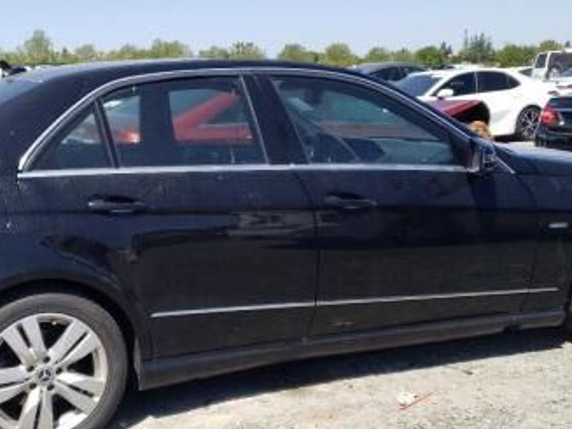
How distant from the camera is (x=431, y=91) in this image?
52.0ft

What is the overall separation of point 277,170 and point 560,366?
6.24 feet

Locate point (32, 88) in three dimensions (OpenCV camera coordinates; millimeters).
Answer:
(-1083, -540, 3585)

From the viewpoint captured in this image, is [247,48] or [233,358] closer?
[233,358]

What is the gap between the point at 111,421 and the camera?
147 inches

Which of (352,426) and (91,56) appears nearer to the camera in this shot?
(352,426)

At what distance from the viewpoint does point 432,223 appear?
421 centimetres

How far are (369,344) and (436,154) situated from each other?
3.28 feet

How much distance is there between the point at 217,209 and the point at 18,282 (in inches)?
35.9

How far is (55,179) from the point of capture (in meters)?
3.41

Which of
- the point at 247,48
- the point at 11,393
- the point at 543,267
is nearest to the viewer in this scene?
the point at 11,393

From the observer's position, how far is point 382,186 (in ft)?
13.4

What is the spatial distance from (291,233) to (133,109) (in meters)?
0.88

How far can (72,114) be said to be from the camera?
11.5 feet

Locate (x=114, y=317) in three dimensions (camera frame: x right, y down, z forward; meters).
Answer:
(-0.73, 0.44, 3.55)

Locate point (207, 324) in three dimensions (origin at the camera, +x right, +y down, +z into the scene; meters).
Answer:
(-0.35, 0.48, 3.70)

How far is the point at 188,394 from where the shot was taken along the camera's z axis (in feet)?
13.5

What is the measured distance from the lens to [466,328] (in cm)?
443

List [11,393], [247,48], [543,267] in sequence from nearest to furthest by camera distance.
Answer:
1. [11,393]
2. [543,267]
3. [247,48]

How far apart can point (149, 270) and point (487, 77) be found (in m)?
13.8

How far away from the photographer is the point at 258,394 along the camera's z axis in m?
4.11

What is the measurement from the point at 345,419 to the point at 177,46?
195ft
